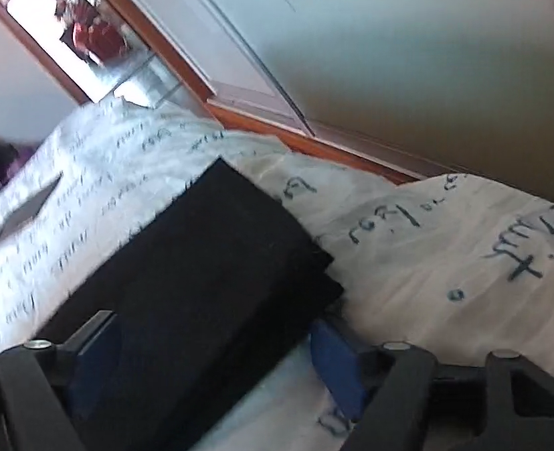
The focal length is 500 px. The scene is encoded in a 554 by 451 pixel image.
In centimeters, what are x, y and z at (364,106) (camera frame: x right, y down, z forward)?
(14.2, -18.7, 77.0)

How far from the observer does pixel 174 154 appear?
342 millimetres

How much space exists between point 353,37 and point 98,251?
46.7cm

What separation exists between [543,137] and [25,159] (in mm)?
2366

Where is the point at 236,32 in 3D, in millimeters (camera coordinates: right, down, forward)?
(-74, -379, 928)

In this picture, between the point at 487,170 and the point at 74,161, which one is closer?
the point at 74,161

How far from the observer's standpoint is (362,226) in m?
0.186

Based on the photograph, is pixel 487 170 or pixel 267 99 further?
pixel 267 99

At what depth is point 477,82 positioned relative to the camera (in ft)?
1.587

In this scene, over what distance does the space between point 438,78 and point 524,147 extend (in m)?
0.126

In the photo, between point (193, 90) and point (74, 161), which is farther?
point (193, 90)

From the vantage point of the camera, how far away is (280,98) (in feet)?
3.401

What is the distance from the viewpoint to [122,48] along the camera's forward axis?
417.7 centimetres

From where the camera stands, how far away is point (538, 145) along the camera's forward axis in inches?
18.65

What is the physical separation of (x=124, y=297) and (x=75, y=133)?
20.01 inches

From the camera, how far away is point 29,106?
241.7 cm

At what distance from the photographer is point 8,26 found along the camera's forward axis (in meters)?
2.208

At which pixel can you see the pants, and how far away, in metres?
(211, 259), 0.197 metres
